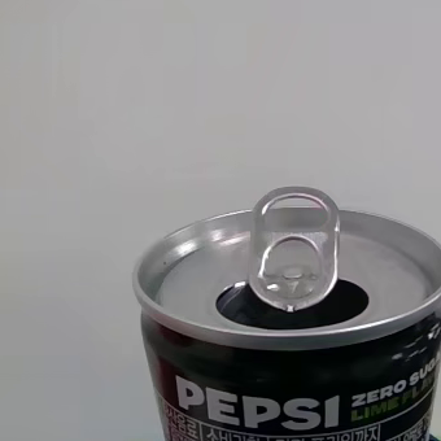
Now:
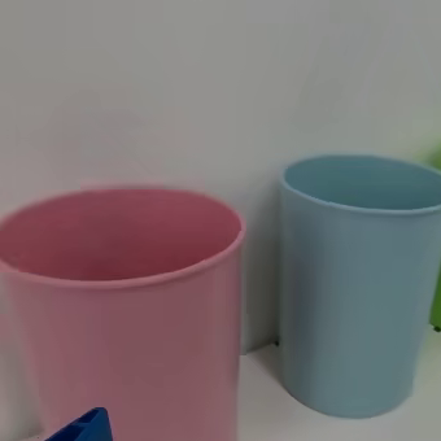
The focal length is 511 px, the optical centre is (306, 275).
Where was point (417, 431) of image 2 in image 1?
out of view
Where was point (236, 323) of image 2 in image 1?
out of view
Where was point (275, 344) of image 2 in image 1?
out of view
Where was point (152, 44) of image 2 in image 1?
out of view
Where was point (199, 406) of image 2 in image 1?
out of view
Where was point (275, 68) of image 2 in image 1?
[123, 319]
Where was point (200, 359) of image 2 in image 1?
out of view
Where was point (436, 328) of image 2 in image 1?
out of view
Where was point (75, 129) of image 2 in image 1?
out of view
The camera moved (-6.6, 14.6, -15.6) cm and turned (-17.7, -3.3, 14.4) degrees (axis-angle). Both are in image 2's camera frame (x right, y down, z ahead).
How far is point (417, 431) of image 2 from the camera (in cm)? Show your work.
Same point in image 1: out of view, so can't triangulate
Depth by eye ≈ 49.9 cm
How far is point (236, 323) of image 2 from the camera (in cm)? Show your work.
Same point in image 1: out of view, so can't triangulate
Depth by eye ≈ 37.6 cm
